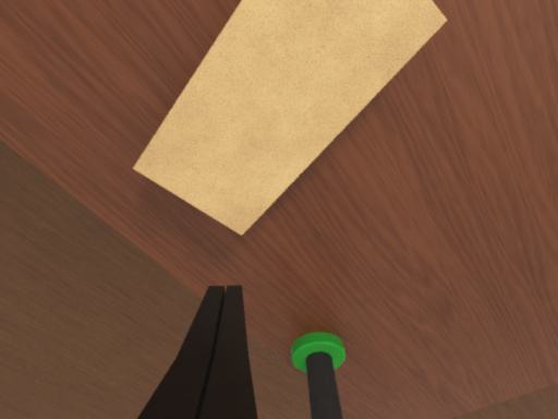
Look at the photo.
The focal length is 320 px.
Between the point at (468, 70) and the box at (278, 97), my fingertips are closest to the box.
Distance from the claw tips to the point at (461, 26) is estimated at 32.9 cm.
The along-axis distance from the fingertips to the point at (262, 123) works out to 19.6 cm.
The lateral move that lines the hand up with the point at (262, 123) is 0.9 cm to the right.
